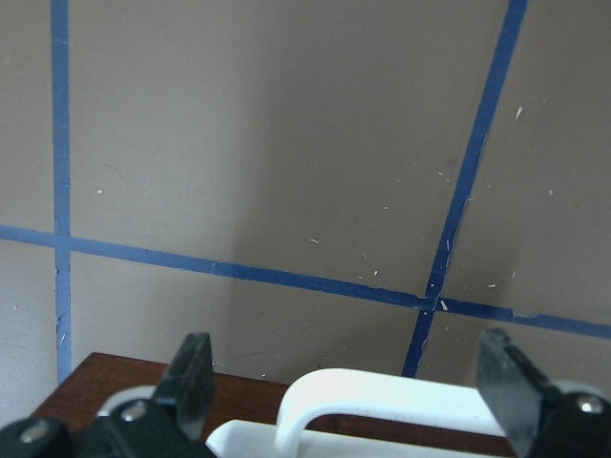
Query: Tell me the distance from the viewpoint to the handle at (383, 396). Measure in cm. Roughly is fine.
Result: Approximately 20 centimetres.
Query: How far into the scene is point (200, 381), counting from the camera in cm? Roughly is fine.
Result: Close to 13 centimetres.
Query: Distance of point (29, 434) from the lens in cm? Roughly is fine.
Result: I'd estimate 9 centimetres.
